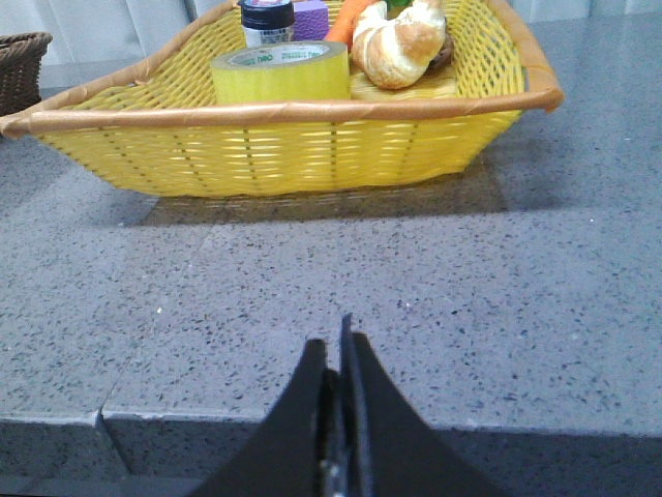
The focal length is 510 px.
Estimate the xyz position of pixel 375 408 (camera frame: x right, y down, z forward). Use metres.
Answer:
(0.008, 0.028, 0.083)

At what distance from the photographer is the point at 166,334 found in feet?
0.745

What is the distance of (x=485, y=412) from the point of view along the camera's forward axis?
0.577 ft

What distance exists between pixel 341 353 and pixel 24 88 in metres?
0.583

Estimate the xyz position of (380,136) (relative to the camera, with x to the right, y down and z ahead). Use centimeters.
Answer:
(2.8, -5.3, 27.0)

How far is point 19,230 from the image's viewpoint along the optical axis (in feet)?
1.072

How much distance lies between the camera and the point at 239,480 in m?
0.065

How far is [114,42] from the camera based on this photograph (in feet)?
2.509

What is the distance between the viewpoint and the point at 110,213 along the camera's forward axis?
33.4 cm

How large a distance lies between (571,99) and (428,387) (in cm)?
33.1

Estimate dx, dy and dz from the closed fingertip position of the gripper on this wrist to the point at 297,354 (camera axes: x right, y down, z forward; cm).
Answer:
(-1.5, 1.6, 9.2)

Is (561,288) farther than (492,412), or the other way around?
(561,288)

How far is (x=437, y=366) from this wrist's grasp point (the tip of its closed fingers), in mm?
89

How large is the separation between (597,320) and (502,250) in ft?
0.192

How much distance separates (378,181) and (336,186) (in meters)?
0.025

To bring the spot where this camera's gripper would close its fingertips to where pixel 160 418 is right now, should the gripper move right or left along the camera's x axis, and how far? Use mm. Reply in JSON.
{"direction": "left", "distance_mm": 65}

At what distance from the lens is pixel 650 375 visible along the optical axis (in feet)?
0.597

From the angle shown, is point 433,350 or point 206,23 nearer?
point 433,350

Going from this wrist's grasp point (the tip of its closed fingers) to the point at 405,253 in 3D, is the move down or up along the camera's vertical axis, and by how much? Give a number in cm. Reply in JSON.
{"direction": "up", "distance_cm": 2.3}

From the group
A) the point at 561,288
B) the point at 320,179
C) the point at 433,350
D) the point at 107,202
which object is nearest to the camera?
the point at 433,350

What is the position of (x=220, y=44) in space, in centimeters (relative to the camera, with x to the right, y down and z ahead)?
(-11.3, -20.2, 53.9)

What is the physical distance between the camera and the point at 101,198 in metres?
0.355

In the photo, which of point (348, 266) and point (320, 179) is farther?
point (320, 179)

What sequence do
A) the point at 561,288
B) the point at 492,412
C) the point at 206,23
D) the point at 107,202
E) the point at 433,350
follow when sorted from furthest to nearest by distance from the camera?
the point at 206,23 → the point at 107,202 → the point at 561,288 → the point at 433,350 → the point at 492,412

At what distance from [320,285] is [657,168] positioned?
0.221 m

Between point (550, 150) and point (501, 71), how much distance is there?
0.211 feet

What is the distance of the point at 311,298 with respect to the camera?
9.35 inches
